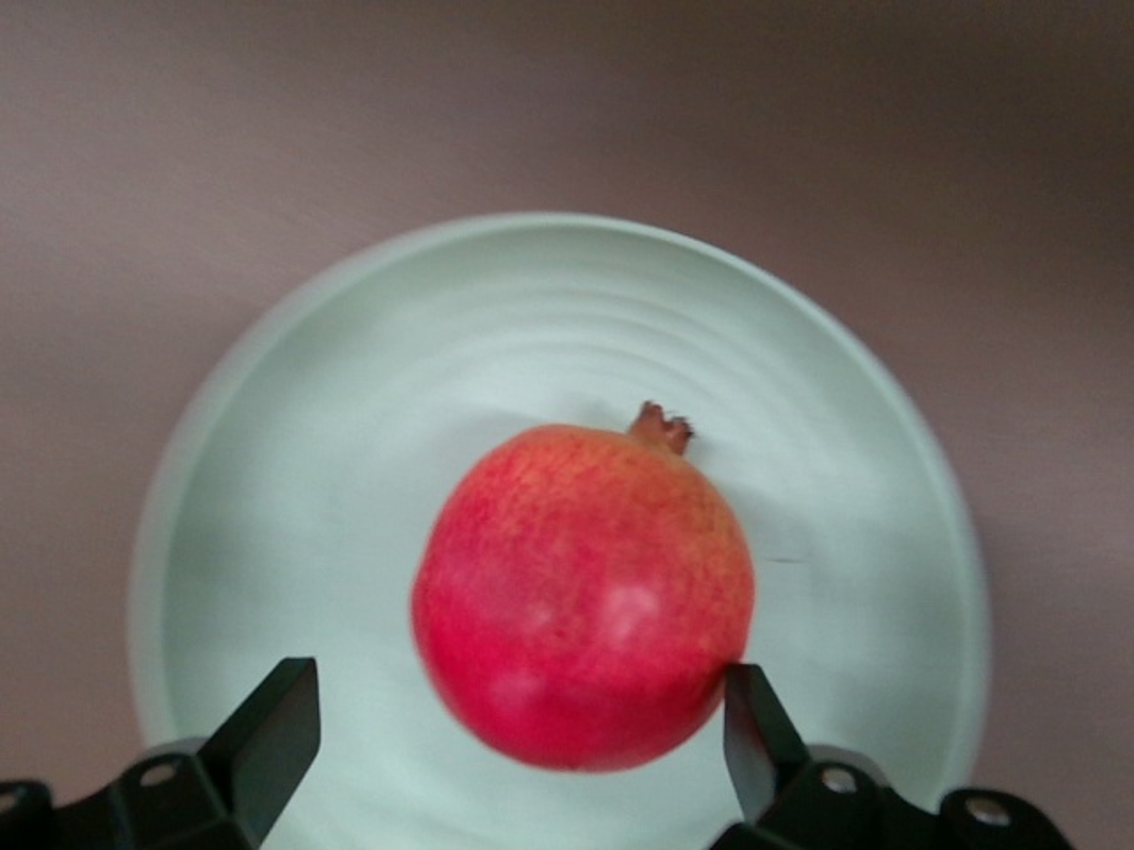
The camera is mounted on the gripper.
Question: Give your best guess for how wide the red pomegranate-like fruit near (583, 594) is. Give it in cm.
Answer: Around 7.6 centimeters

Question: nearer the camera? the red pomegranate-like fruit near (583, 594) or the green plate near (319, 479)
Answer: The red pomegranate-like fruit

